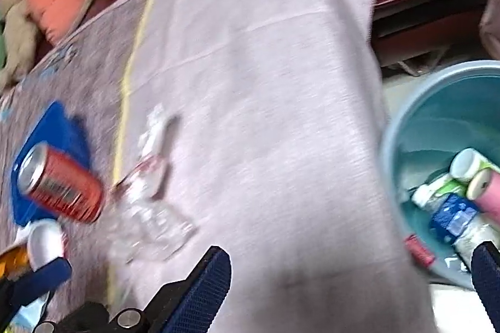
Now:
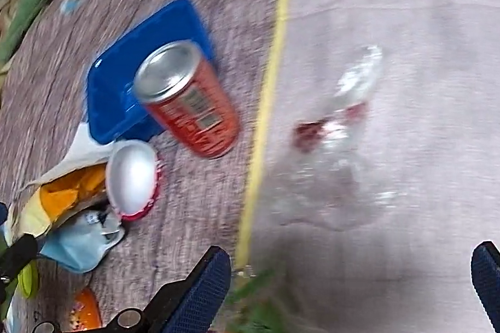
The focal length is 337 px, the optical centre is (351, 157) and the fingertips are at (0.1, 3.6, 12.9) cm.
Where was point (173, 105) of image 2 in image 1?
[39, 191]
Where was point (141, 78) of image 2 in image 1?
[21, 177]
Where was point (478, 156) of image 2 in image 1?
[258, 174]
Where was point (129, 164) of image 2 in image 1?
[44, 239]
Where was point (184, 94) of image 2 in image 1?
[41, 182]
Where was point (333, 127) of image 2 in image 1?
[130, 182]
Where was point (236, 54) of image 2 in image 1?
[100, 135]
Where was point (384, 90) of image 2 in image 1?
[185, 136]
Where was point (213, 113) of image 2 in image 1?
[72, 189]
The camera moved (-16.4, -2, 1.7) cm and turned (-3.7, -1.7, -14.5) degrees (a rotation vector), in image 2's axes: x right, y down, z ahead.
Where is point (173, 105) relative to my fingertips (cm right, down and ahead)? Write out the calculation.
Same point in image 1: (39, 191)
Lens distortion: too large to triangulate
Estimated depth ≈ 20.4 cm
Right of the camera ≈ -12.1 cm
Down from the camera ≈ -3.5 cm
From the fingertips = (right, down, depth) - fingertips = (-12.1, -3.5, 20.4) - (0.1, 3.6, 12.9) = (-12.2, -7.1, 7.5) cm
Between the fingers? no
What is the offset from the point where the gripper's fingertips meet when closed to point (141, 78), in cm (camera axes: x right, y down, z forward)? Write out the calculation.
Same point in image 1: (21, 177)
Lens distortion: too large to triangulate
Estimated depth ≈ 20.1 cm
Right of the camera ≈ -14.9 cm
Down from the camera ≈ -5.6 cm
From the fingertips = (right, down, depth) - fingertips = (-14.9, -5.6, 20.1) - (0.1, 3.6, 12.9) = (-15.0, -9.2, 7.2) cm
Between the fingers? no
